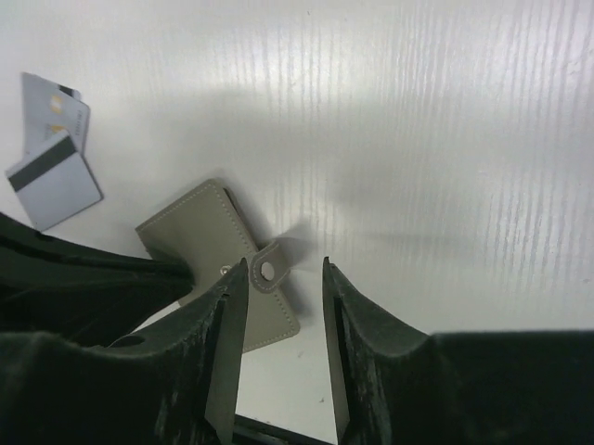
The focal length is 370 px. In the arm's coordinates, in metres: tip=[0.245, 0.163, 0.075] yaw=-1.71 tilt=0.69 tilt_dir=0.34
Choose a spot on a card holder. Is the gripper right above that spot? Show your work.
Card holder: at (199, 229)
Spot straight below the gripper: (328, 231)
Error right in the picture: about -0.075 m
Error up in the picture: about -0.001 m
Picture right, in the arm's axes = (cos(yaw), sin(yaw)) = (cos(-1.71), sin(-1.71)) = (-0.139, -0.990)
Picture up, in the arm's axes = (-sin(yaw), cos(yaw)) = (0.990, -0.139)
Move = error right * picture right + error up * picture up = -0.075 * (-0.139, -0.990) + (-0.001) * (0.990, -0.139) = (0.009, 0.074) m
New position = tip + move = (0.245, 0.163) + (0.009, 0.074) = (0.254, 0.237) m
Length of the move = sqrt(0.009^2 + 0.074^2) = 0.075 m
Lined up (within 0.02 m)? 0.075 >= 0.02, so no
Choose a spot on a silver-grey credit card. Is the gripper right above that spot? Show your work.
Silver-grey credit card: at (52, 181)
Spot straight below the gripper: (328, 231)
Error right in the picture: about -0.213 m
Error up in the picture: about 0.021 m
Picture right, in the arm's axes = (cos(yaw), sin(yaw)) = (cos(-1.71), sin(-1.71)) = (-0.139, -0.990)
Picture up, in the arm's axes = (-sin(yaw), cos(yaw)) = (0.990, -0.139)
Move = error right * picture right + error up * picture up = -0.213 * (-0.139, -0.990) + 0.021 * (0.990, -0.139) = (0.050, 0.208) m
New position = tip + move = (0.245, 0.163) + (0.050, 0.208) = (0.295, 0.371) m
Length of the move = sqrt(0.050^2 + 0.208^2) = 0.214 m
Lined up (within 0.02 m)? 0.214 >= 0.02, so no
